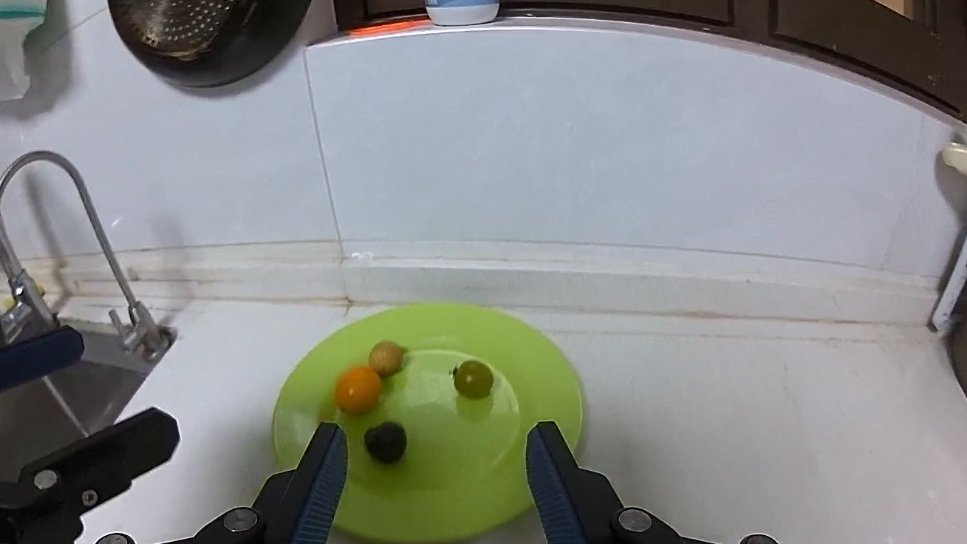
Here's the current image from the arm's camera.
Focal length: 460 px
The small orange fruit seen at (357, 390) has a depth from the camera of 31.3 centimeters.
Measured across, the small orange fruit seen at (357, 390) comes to 3.4 centimeters.
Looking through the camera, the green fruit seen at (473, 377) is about 31.8 centimeters away.
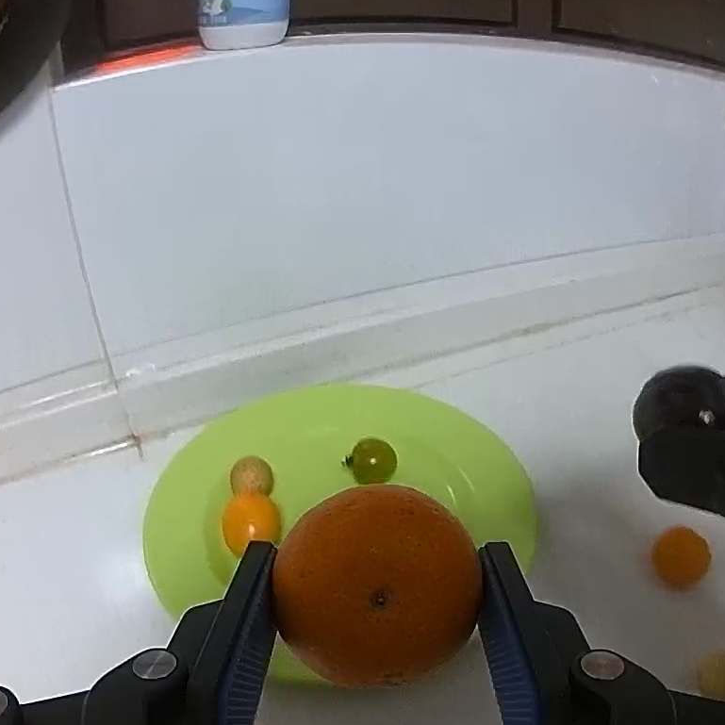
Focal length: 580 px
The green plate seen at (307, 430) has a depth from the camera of 37.8 centimeters.
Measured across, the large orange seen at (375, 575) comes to 3.8 centimeters.
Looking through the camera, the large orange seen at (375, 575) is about 9.6 centimeters away.
